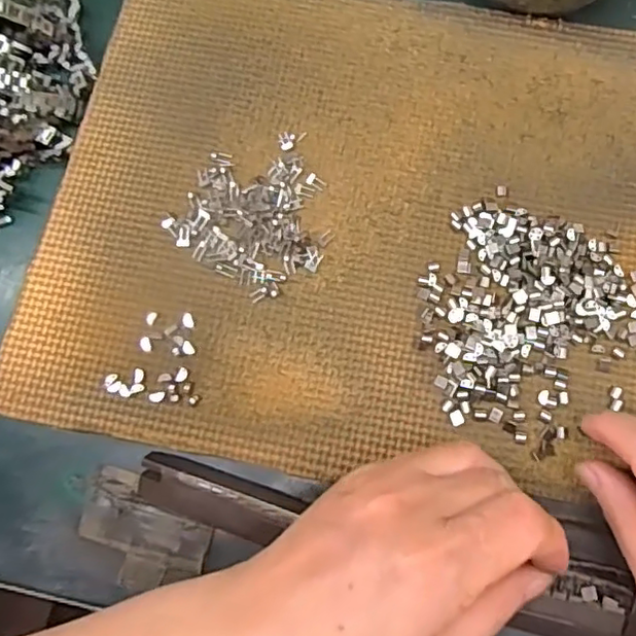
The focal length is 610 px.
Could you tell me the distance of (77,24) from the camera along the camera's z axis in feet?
1.213

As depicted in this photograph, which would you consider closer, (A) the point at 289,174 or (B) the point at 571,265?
(B) the point at 571,265

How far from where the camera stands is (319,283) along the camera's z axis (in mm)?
316

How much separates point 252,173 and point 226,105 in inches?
1.74

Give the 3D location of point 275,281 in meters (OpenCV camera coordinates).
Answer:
(-0.019, -0.021, 0.319)

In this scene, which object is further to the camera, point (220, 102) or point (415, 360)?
point (220, 102)

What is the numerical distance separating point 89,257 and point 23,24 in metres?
0.142

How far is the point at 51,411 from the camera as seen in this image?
333 mm

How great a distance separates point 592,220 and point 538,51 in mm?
103

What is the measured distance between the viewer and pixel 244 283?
323mm

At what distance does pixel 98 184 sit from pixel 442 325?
0.198 meters

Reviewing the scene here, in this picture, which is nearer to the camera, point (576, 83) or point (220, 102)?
point (576, 83)

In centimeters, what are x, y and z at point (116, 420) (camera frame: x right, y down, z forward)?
(-9.2, 4.5, 32.4)

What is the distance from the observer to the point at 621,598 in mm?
256

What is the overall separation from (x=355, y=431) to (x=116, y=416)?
0.115 metres

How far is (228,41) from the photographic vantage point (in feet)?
1.133

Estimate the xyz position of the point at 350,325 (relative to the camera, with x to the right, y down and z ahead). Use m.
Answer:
(0.019, 0.002, 0.310)

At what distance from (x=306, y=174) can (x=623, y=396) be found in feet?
0.647

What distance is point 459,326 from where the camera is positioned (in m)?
0.295

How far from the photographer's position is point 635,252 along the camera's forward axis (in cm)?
28.8

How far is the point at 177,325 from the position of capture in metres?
0.324
